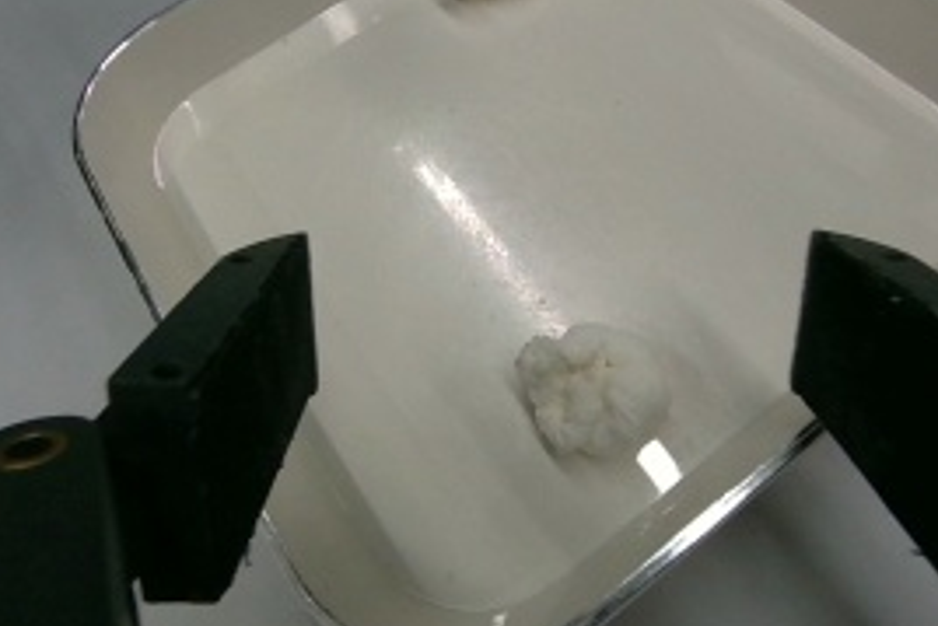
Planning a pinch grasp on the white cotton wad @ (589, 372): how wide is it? It measures about 0.022 meters.
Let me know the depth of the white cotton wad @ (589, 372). Looks like 0.119 meters.
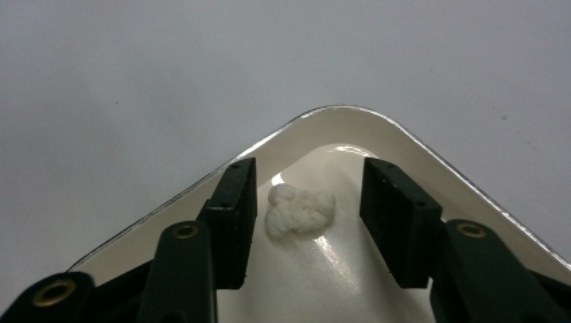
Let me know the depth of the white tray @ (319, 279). Looks like 0.103 meters.
